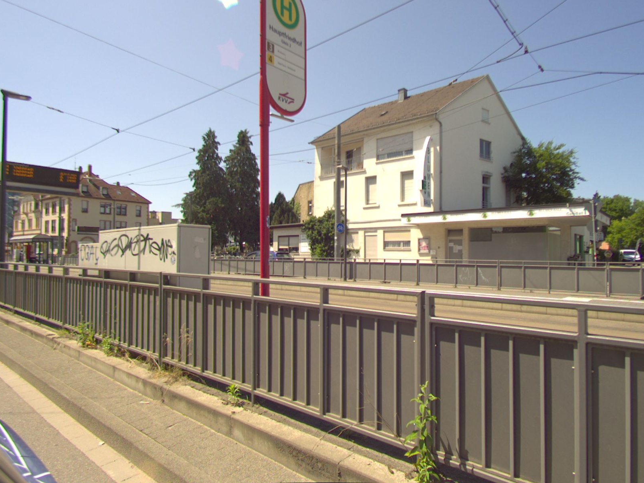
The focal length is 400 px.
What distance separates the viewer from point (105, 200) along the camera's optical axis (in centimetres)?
7635

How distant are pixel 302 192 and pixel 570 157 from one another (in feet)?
136

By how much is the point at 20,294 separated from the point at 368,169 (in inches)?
964

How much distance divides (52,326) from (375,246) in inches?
940

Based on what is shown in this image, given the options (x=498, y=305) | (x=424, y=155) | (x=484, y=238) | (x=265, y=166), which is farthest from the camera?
(x=424, y=155)

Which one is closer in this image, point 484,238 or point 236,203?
point 484,238

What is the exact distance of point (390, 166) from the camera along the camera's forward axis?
2803 cm

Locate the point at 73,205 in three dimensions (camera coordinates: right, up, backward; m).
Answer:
(-44.29, 6.30, -72.30)

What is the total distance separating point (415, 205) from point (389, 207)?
1977 millimetres

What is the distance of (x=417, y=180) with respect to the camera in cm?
2666

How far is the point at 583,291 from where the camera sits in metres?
11.1

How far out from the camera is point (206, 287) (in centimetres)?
409

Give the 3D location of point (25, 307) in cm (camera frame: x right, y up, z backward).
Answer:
(-526, -114, -721)

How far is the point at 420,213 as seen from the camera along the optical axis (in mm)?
26512

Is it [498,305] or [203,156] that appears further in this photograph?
[203,156]

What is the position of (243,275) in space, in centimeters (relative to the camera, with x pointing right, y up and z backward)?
(-61, -26, -313)

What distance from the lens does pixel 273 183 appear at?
3322 mm

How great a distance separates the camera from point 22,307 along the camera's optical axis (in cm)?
731

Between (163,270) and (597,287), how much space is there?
37.6ft

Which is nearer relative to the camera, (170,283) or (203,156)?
(170,283)

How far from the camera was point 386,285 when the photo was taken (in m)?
14.8

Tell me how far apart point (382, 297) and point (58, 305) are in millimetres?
8492

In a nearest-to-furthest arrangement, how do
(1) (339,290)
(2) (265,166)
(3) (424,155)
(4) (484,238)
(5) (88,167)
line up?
1. (2) (265,166)
2. (1) (339,290)
3. (4) (484,238)
4. (3) (424,155)
5. (5) (88,167)
